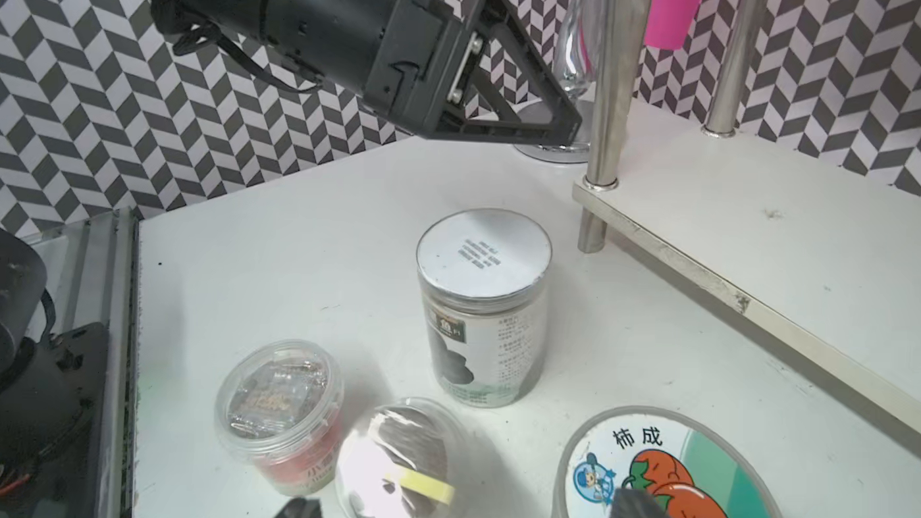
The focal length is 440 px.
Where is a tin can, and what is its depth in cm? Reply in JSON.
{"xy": [482, 257], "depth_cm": 26.0}
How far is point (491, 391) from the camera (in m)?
0.287
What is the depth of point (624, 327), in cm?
33.9
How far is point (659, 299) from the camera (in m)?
0.358
